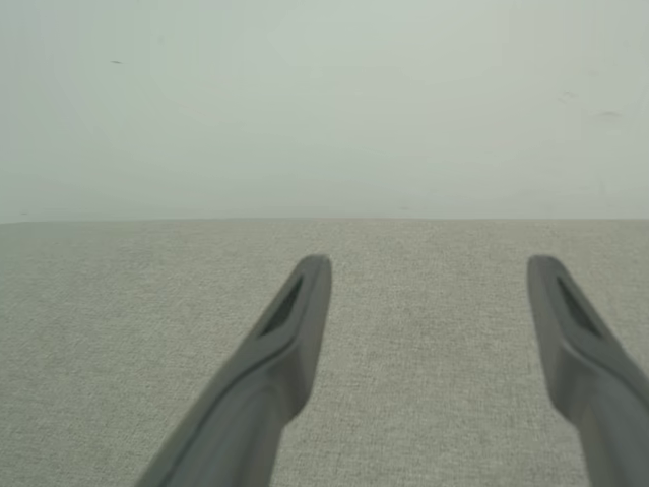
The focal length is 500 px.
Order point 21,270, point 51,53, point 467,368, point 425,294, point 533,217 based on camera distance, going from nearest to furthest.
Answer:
point 467,368
point 425,294
point 21,270
point 533,217
point 51,53

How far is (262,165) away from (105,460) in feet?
1.65

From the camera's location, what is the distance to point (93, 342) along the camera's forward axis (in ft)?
1.36

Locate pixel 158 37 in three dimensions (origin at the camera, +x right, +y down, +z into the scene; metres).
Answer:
(-0.216, -0.275, 0.709)

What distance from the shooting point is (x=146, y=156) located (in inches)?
31.69

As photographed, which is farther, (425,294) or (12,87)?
(12,87)

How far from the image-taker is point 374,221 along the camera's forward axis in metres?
0.55

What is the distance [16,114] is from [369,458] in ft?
2.65

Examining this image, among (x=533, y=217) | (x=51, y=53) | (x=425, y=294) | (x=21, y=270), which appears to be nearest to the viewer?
(x=425, y=294)

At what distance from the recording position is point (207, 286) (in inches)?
18.17

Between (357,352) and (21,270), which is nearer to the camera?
(357,352)

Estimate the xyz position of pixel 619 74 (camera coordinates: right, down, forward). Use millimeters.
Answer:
(356, -208, 547)

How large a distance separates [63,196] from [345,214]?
47.1 centimetres

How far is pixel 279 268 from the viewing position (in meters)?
0.47

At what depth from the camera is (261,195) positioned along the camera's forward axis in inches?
30.62

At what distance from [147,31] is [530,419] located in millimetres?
680

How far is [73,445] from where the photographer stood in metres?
0.33

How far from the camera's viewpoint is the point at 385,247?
0.48 metres

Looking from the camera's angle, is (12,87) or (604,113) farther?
(12,87)

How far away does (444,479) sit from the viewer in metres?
0.26

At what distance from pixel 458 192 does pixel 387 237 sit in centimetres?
23.1

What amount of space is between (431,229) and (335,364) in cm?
21.6

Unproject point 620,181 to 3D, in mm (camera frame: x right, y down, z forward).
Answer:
(391, -84, 602)
